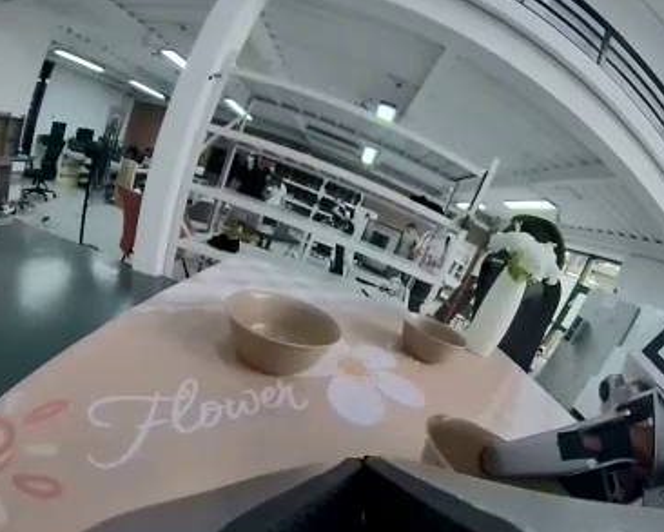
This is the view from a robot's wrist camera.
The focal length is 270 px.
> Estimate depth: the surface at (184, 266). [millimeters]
2811
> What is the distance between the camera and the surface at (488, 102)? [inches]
93.5
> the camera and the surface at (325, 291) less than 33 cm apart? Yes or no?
No
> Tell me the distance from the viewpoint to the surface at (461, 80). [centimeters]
228.8
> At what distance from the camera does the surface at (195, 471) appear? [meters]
0.127
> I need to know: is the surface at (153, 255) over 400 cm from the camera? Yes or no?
No
